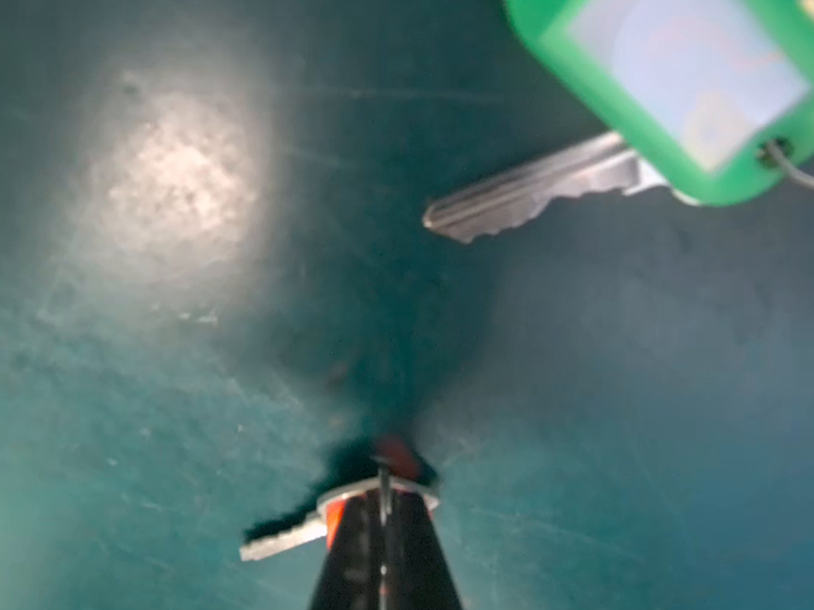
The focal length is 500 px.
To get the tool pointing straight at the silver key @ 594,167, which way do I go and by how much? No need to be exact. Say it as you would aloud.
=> Right: three centimetres, up: seven centimetres.
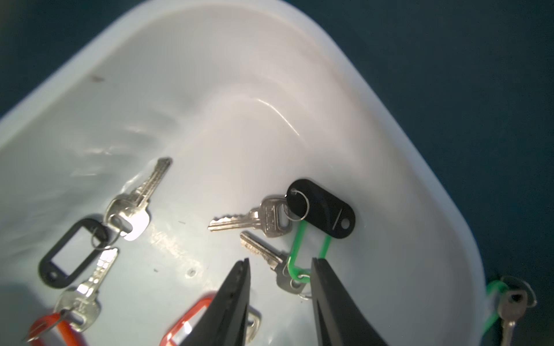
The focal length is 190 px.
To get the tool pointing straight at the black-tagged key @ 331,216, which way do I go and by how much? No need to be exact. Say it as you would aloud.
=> Right: three centimetres, up: one centimetre.
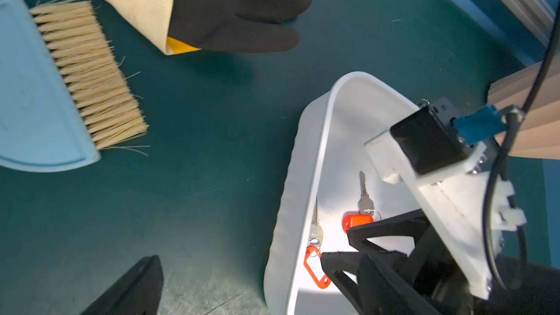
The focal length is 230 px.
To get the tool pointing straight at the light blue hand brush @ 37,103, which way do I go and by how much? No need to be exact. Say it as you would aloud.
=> Left: fifteen centimetres, up: three centimetres.
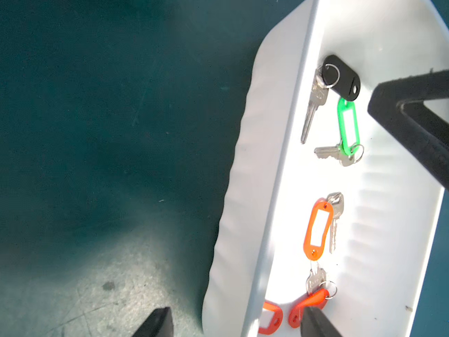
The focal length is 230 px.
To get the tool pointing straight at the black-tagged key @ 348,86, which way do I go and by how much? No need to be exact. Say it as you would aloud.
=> Right: eight centimetres, up: seven centimetres.
